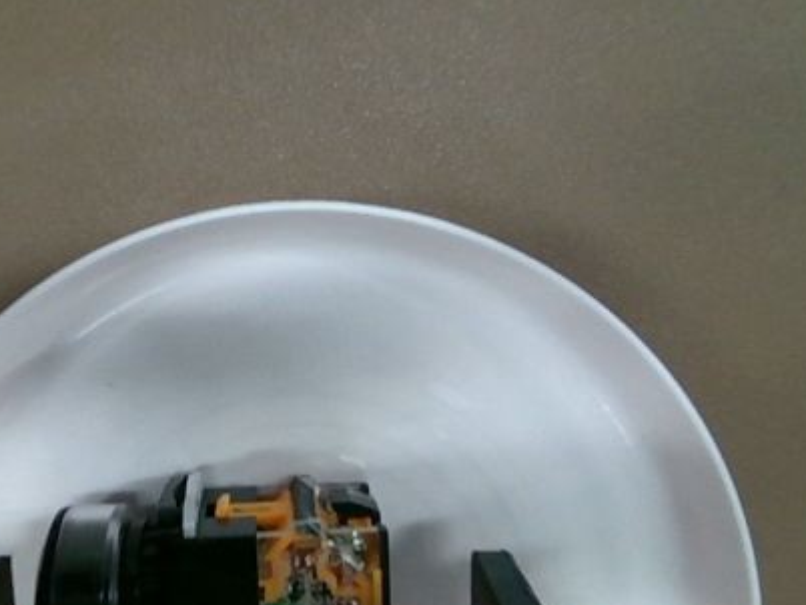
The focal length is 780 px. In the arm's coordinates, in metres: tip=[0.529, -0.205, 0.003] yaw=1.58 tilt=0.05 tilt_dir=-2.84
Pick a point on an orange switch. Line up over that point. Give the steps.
Orange switch: pixel (219, 601)
Spot straight below the gripper: (241, 567)
Gap right in the picture ≈ -0.003 m
Gap up in the picture ≈ 0.002 m
Picture right, in the arm's axes = (cos(yaw), sin(yaw)) = (cos(1.58), sin(1.58)) = (-0.009, 1.000)
Picture up, in the arm's axes = (-sin(yaw), cos(yaw)) = (-1.000, -0.009)
Move = gap right × picture right + gap up × picture up = -0.003 × (-0.009, 1.000) + 0.002 × (-1.000, -0.009) = (-0.002, -0.003) m
New position = tip + move = (0.529, -0.205) + (-0.002, -0.003) = (0.527, -0.208) m
Length of the move = √((-0.002)² + (-0.003)²) = 0.004 m
Already lined up (within 0.02 m)? 0.004 < 0.02, so yes
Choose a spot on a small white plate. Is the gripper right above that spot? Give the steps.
Small white plate: pixel (309, 331)
Spot straight below the gripper: (241, 567)
Gap right in the picture ≈ 0.014 m
Gap up in the picture ≈ 0.050 m
Picture right, in the arm's axes = (cos(yaw), sin(yaw)) = (cos(1.58), sin(1.58)) = (-0.009, 1.000)
Picture up, in the arm's axes = (-sin(yaw), cos(yaw)) = (-1.000, -0.009)
Move = gap right × picture right + gap up × picture up = 0.014 × (-0.009, 1.000) + 0.050 × (-1.000, -0.009) = (-0.050, 0.014) m
New position = tip + move = (0.529, -0.205) + (-0.050, 0.014) = (0.479, -0.191) m
Length of the move = √((-0.050)² + 0.014²) = 0.052 m
Lined up (within 0.02 m)? 0.052 ≥ 0.02, so no
